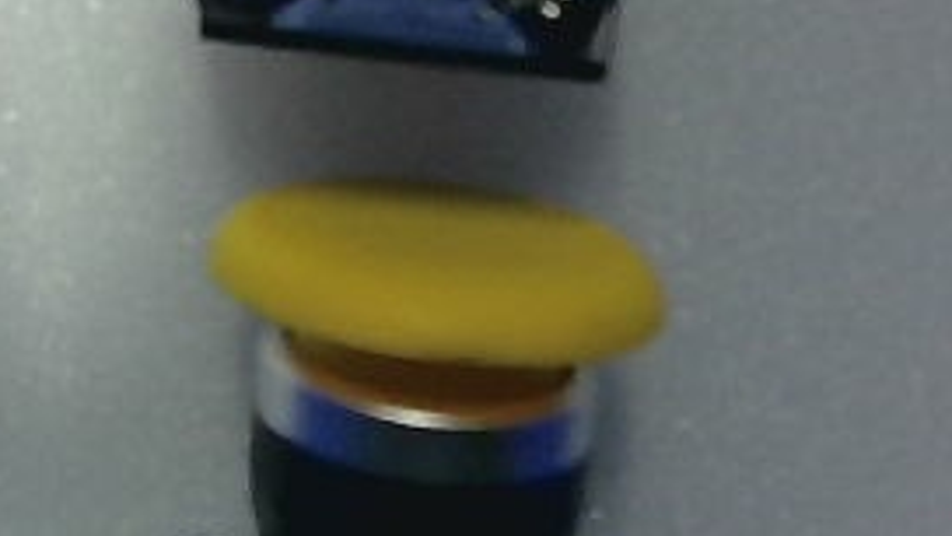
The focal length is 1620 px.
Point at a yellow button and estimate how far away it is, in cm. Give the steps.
Position in the image: (379, 268)
Opposite edges: (211, 256), (661, 291)
Size in the image = sqrt((661 - 211)**2 + (291 - 256)**2) = 451 px
Actual size ~ 4.1 cm
Depth = focal length * actual size / size in the image = 1620 * 4.1 / 451 = 14.7 cm
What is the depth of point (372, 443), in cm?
14.0
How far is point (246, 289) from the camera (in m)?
0.147
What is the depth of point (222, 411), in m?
0.176
